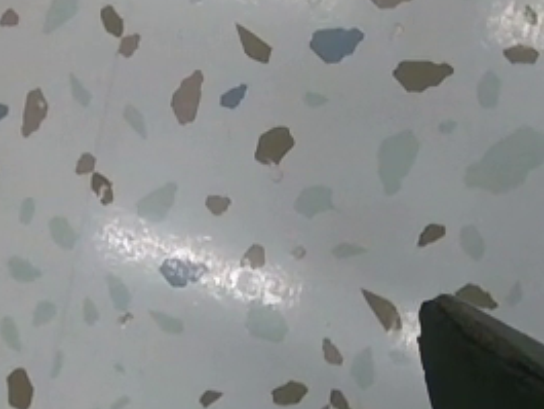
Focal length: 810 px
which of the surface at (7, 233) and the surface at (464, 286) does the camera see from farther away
surface at (7, 233)
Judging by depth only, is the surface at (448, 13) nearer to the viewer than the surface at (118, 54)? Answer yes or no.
Yes
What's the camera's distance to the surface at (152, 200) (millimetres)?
315
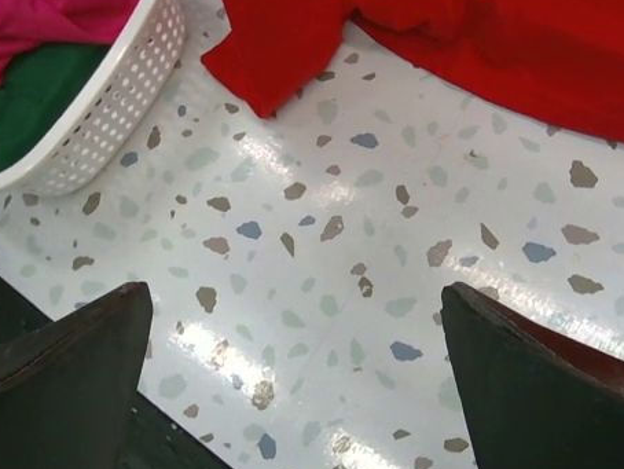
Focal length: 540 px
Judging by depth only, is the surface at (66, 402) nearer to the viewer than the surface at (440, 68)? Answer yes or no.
Yes
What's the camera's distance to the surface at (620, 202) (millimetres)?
333
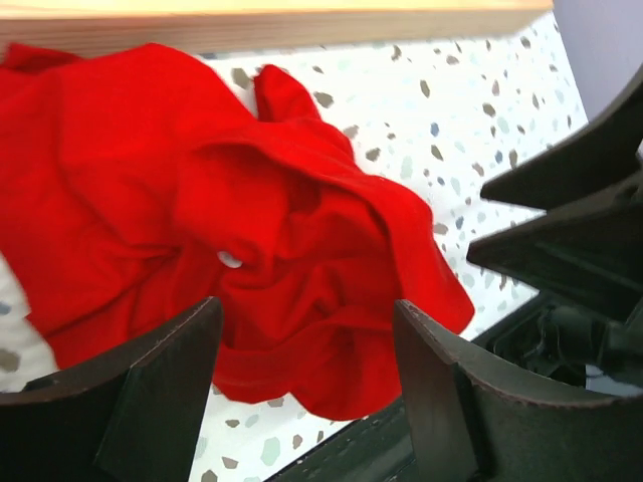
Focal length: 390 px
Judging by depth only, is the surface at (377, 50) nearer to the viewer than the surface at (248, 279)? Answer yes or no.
No
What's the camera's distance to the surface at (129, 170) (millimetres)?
243
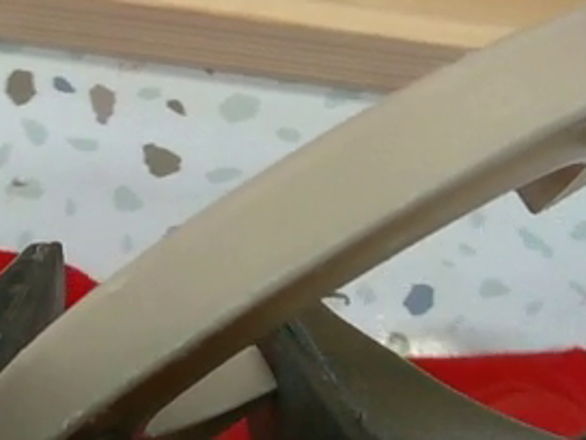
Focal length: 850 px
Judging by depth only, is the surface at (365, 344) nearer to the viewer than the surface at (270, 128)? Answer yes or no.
Yes
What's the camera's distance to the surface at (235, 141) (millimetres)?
403
